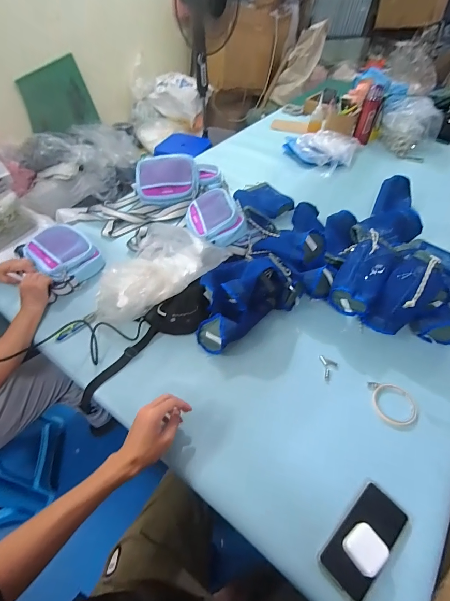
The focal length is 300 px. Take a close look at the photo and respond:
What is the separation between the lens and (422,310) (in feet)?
2.366

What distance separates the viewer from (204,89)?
2.064m

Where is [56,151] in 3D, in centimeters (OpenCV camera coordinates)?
(-98.3, -86.8, 174.8)

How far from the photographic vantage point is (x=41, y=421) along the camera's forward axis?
1.209m

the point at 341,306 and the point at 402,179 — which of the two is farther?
the point at 402,179

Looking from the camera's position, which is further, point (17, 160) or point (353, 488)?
point (17, 160)

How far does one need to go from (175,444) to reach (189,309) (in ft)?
1.033

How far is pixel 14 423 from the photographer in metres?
0.802

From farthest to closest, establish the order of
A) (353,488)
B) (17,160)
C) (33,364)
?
(17,160) → (33,364) → (353,488)

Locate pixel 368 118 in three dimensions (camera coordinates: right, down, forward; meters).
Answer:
(0.673, -0.851, 1.405)

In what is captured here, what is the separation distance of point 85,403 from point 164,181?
2.566ft

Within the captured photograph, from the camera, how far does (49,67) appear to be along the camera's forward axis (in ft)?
6.107

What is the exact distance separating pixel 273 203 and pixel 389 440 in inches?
31.44

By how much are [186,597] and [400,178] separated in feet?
4.393

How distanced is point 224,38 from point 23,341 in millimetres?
2346

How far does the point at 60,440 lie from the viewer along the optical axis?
1262 mm

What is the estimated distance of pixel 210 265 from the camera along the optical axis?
2.664ft

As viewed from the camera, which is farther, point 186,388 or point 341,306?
point 341,306

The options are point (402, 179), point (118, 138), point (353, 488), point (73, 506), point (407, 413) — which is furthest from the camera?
point (118, 138)

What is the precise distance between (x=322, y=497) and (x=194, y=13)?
8.140ft

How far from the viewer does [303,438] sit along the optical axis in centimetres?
60.9

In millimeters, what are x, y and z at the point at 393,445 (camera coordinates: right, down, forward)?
(333, 287, 592)

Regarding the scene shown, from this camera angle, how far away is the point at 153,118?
234.1 cm
